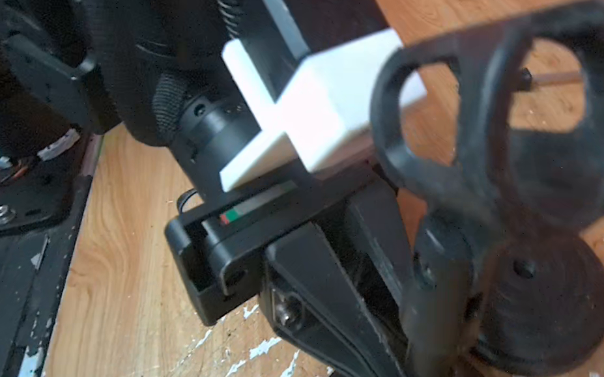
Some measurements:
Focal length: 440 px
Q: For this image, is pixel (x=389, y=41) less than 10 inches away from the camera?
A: yes
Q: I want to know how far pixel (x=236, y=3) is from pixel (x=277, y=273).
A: 3.5 inches
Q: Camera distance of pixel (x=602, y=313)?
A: 9.0 inches
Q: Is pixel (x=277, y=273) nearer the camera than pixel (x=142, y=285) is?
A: yes
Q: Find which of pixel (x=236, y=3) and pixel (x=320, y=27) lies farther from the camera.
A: pixel (x=236, y=3)
